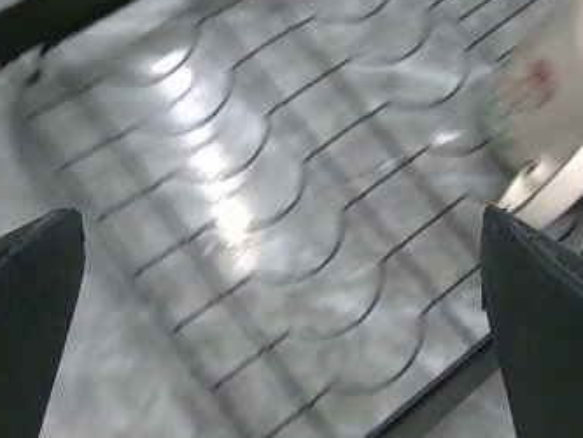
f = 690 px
the depth at pixel column 298, row 205? I need it in inches.
16.1
Pixel column 534, row 302 closer than 7 in to the lens? Write 1 for yes and 0 for no.
1
Let me check the distance from pixel column 475, row 163 to pixel column 522, row 328. I need it in inches.
12.4
Of pixel column 279, row 386 and pixel column 522, row 328, which is a longer way from the camera?
pixel column 279, row 386
Estimate how far pixel column 534, row 302 lies from pixel column 349, row 282 in the physical scene. I need it in inches.
11.2
Along the viewing direction, how far away is pixel column 270, row 114? I need it in inches.
16.4
Tell me the distance between the camera and pixel column 475, row 163. I need it in inches.
16.7
How far is pixel column 298, row 205 located from pixel column 270, row 114? I need it in inches.
2.3
